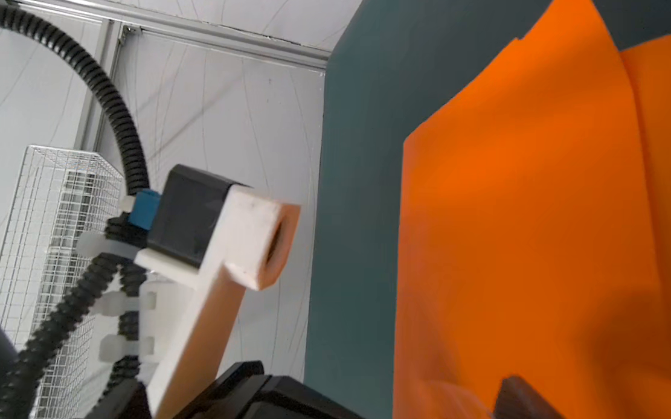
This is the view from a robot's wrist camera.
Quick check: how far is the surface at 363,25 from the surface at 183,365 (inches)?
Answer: 21.0 in.
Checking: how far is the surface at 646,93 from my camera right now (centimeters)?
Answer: 11.2 cm.
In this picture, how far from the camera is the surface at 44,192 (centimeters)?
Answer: 57.5 cm.
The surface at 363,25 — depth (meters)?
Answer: 0.567 m.
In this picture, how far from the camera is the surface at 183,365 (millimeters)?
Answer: 132 mm.
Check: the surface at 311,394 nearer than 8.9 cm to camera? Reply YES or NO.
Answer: NO.
